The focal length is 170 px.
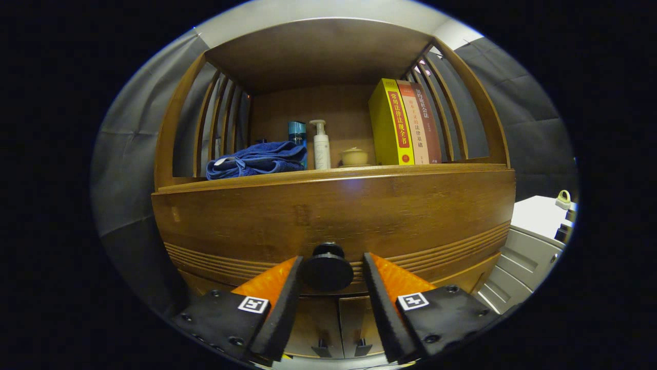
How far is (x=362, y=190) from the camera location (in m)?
0.139

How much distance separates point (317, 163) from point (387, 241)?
0.384m

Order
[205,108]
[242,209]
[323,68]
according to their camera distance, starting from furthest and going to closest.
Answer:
1. [323,68]
2. [205,108]
3. [242,209]

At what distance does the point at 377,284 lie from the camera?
0.300 feet

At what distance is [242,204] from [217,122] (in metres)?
0.397

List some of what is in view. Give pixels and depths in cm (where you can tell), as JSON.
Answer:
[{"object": "black round drawer knob", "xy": [327, 268]}, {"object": "table", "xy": [441, 167]}, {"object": "blue towel", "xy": [256, 160], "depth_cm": 25.4}]

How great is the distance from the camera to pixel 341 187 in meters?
0.139

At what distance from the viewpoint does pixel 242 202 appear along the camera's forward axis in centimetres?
13.9

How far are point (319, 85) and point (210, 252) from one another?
625 millimetres

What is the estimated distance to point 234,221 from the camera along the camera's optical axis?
14.0cm

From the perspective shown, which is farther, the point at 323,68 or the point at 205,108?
the point at 323,68

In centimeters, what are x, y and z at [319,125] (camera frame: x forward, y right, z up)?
(48.0, -4.4, 23.5)

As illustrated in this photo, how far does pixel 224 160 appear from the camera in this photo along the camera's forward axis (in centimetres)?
26.1

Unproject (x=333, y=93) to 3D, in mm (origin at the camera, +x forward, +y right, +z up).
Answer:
(489, 2, 390)

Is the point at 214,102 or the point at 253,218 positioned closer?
the point at 253,218

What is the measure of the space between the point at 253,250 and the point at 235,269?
4.1cm

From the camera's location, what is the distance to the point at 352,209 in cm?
14.0

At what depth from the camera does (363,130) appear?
1.654 feet
